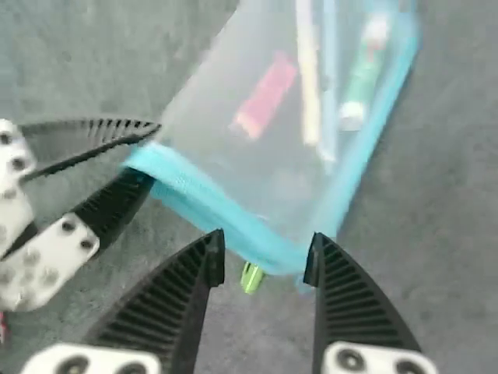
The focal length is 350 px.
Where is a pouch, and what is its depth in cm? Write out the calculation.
Pixel: (288, 117)
Edge pixels: (205, 54), (364, 170)
Size in the image = sqrt((364 - 205)^2 + (170 - 54)^2) = 197 px
Physical size ≈ 14.7 cm
Depth = focal length * physical size / size in the image = 350 * 14.7 / 197 = 26.1 cm
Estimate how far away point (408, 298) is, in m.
0.292
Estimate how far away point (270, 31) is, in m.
0.257
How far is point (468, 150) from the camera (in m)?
0.284
